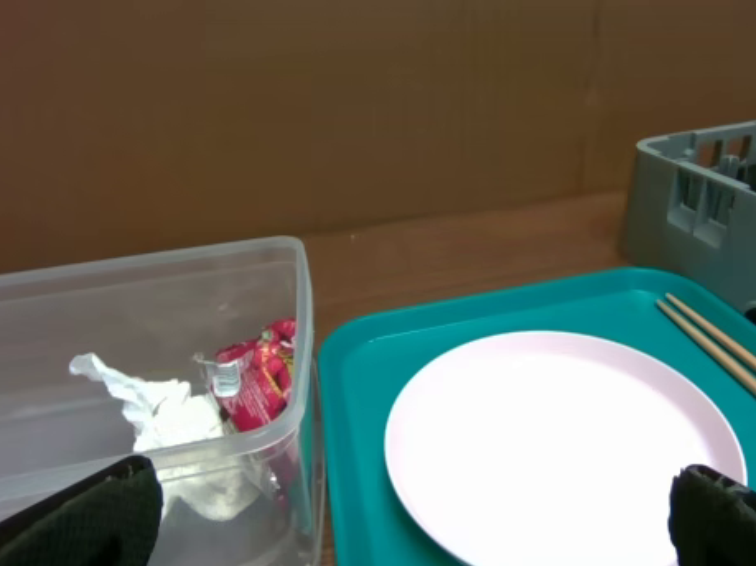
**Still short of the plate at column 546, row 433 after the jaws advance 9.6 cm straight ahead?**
Yes

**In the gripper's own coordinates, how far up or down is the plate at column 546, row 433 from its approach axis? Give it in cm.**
13.5 cm down

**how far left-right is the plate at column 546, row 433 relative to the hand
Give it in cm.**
7.4 cm right

